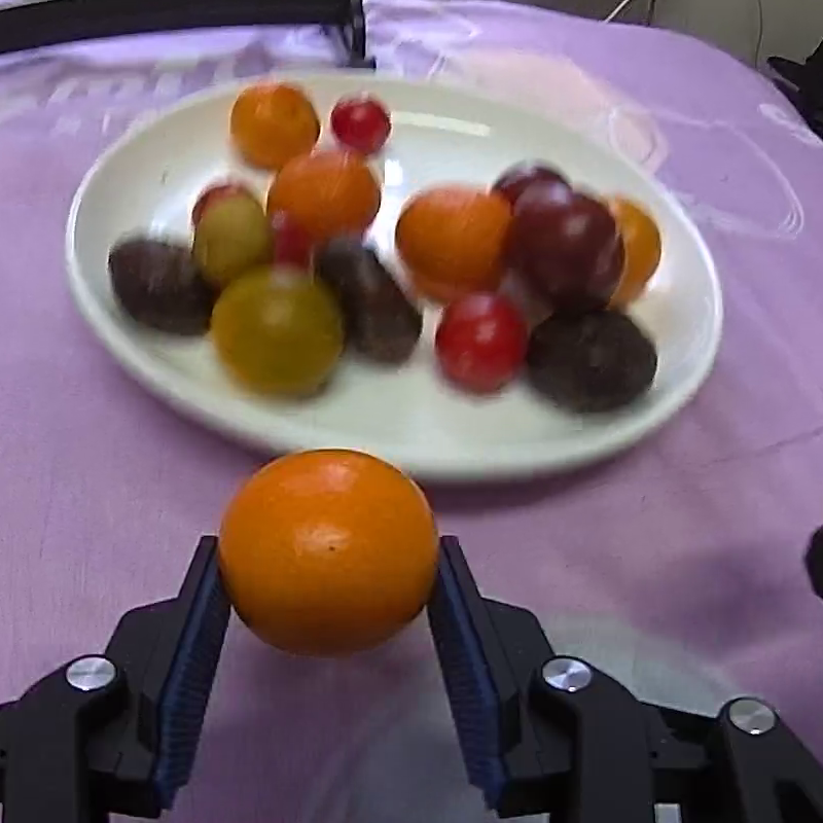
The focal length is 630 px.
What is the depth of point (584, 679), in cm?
7.5
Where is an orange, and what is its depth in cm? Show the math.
Pixel: (328, 551)
Edges: (219, 553), (437, 553)
Size in the image = 437 - 219 = 218 px
Physical size ~ 3.7 cm
Depth = focal length * physical size / size in the image = 630 * 3.7 / 218 = 10.7 cm
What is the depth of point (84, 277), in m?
0.191
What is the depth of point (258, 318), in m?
0.177
